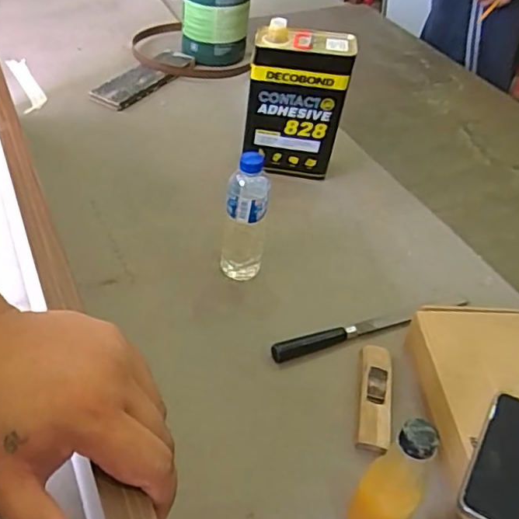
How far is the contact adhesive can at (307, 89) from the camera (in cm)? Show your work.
Edges: (311, 30), (277, 174)
Actual size ≈ 26.7 cm
Size in the image = √((311 − 277)² + (174 − 30)²) = 148 px
Focal length ≈ 550 px
Distance from the camera = focal length × actual size / size in the image = 550 × 26.7 / 148 = 99.2 cm
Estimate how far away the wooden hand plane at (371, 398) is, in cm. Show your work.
Edges: (375, 345), (373, 452)
Actual size ≈ 13.5 cm
Size in the image = √((375 − 373)² + (452 − 345)²) = 107 px
Distance from the camera = focal length × actual size / size in the image = 550 × 13.5 / 107 = 69.4 cm
